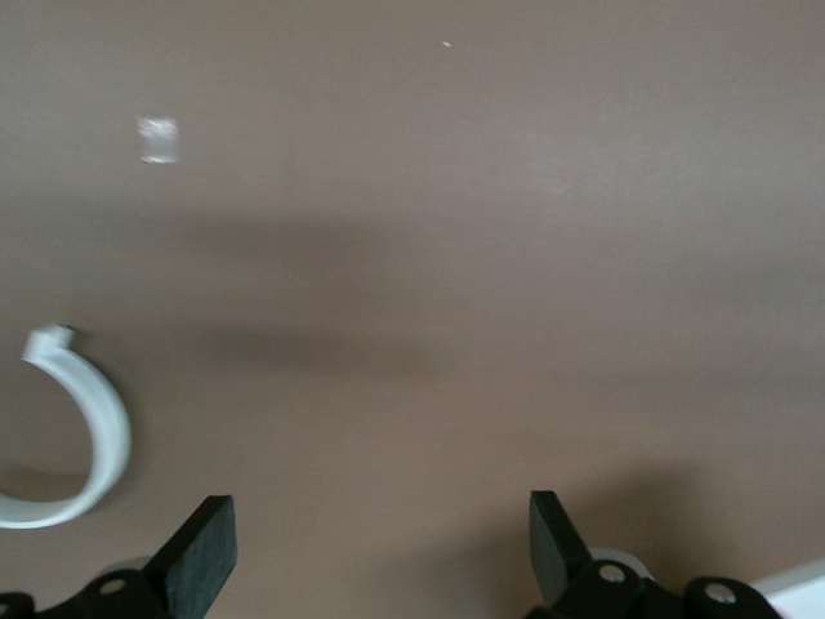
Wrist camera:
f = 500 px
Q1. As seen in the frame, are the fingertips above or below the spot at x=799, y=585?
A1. above

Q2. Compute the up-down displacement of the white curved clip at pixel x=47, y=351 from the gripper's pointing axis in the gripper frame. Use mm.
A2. up: 15 millimeters

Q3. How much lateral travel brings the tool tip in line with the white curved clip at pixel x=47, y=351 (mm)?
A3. left: 275 millimeters

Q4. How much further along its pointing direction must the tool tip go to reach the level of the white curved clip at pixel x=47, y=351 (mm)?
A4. 220 millimeters

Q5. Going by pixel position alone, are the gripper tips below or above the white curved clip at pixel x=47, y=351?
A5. below

